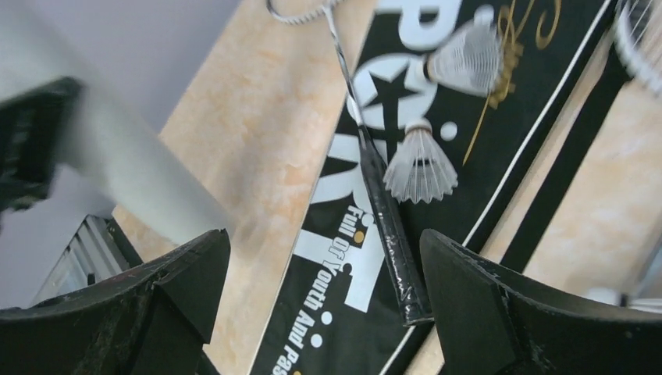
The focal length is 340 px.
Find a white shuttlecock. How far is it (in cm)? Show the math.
Pixel: (421, 175)
Edges: (385, 183), (443, 151)
Size in pixels = √((443 - 385)² + (183 - 151)²) = 66 px
True size ≈ 6.0 cm
Depth = focal length × true size / size in pixels = 340 × 6.0 / 66 = 30.9 cm
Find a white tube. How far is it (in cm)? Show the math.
Pixel: (113, 150)
Edges: (69, 164), (127, 105)
Size in pixels = √((127 - 69)² + (164 - 105)²) = 83 px
True size ≈ 6.4 cm
Depth = focal length × true size / size in pixels = 340 × 6.4 / 83 = 26.2 cm
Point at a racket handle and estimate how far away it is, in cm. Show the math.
Pixel: (405, 277)
Edges: (377, 228), (401, 221)
Size in pixels = √((401 - 377)² + (228 - 221)²) = 25 px
True size ≈ 2.3 cm
Depth = focal length × true size / size in pixels = 340 × 2.3 / 25 = 31.3 cm
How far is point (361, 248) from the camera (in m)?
0.34
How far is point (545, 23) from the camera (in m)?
0.31
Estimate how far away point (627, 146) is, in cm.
26.6
